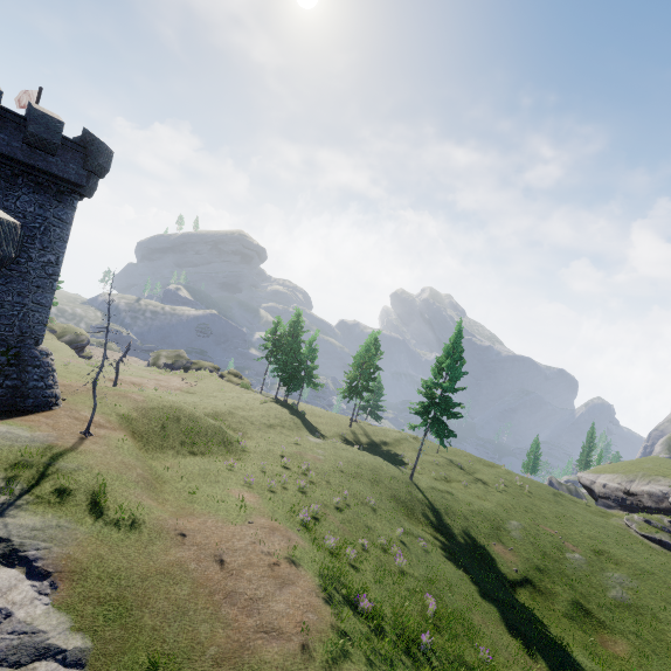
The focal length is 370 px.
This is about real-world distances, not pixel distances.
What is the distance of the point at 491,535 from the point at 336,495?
14.1m

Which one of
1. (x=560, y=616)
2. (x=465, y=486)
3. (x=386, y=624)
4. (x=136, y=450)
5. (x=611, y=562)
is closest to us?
(x=386, y=624)

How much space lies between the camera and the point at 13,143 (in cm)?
1882

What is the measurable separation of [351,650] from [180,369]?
57.4 m

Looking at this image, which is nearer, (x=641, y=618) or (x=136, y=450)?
(x=136, y=450)

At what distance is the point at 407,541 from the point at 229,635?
15335 mm

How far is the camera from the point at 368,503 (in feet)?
87.2

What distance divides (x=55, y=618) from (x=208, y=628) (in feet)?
13.5

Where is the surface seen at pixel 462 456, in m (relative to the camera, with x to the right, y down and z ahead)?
(17.55, 16.76, 51.64)

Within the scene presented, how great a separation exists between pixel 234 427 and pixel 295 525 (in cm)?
1600

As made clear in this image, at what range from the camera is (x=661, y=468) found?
4599 centimetres

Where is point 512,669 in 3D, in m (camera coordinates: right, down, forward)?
(8.16, 15.37, 17.32)

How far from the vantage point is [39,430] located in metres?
18.5

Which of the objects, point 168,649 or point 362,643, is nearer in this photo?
point 168,649

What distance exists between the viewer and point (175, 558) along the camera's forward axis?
13.6 meters

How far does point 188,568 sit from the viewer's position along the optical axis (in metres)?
13.3

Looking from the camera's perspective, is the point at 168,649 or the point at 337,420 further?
the point at 337,420

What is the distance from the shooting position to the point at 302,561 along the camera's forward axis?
15452 millimetres

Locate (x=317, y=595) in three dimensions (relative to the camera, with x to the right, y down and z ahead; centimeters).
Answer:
(-63, 931, 1352)

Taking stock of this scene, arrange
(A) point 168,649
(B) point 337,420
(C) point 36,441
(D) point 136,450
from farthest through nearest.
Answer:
(B) point 337,420, (D) point 136,450, (C) point 36,441, (A) point 168,649

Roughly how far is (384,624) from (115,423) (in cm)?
1810

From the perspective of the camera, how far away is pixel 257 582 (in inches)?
523

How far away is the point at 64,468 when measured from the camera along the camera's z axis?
53.3 feet
